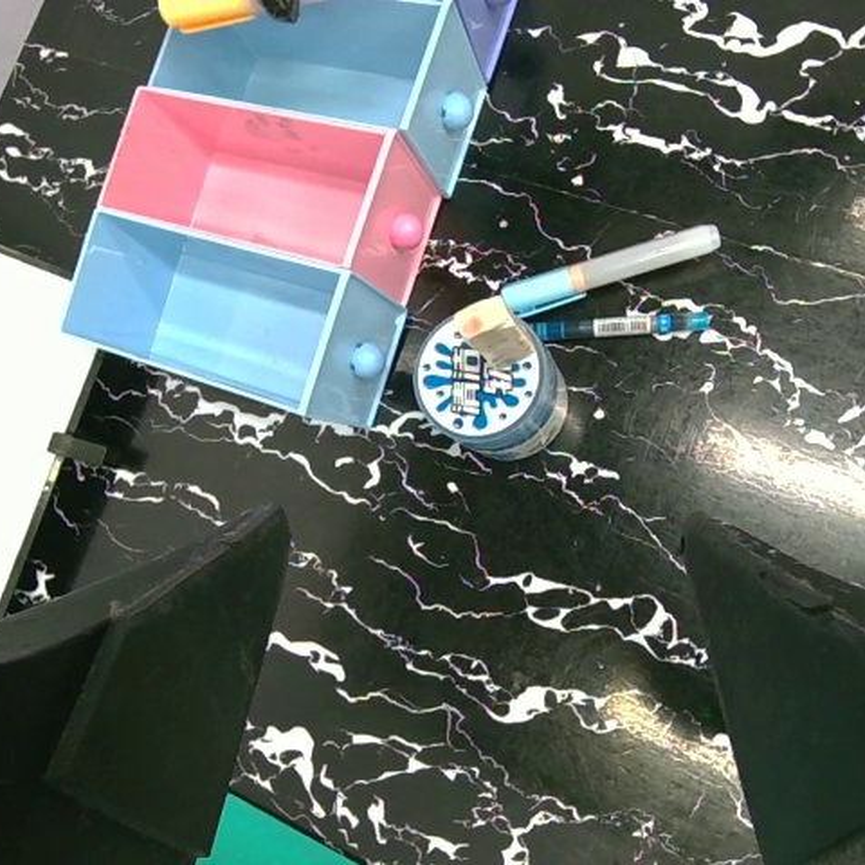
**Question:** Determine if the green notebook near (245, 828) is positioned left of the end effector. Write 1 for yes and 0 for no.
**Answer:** 1

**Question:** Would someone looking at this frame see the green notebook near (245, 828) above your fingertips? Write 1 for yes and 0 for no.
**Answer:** 0

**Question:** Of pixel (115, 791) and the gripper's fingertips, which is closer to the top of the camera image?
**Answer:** the gripper's fingertips

